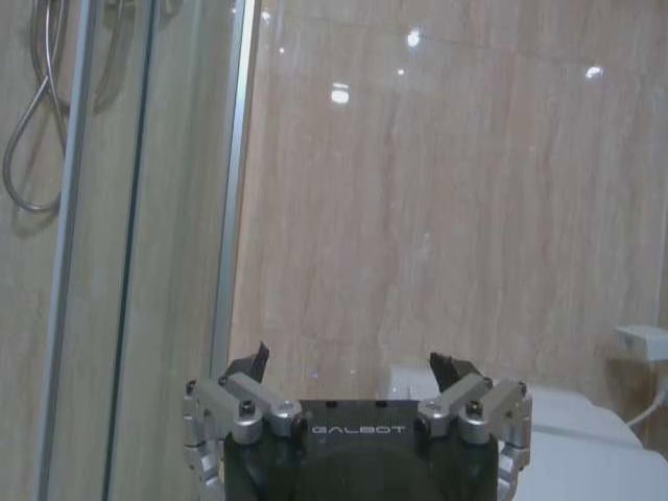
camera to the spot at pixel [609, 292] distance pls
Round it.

72 cm

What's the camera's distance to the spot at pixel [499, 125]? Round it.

73 cm

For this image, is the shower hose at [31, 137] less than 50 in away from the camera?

Yes

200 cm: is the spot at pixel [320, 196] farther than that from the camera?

No

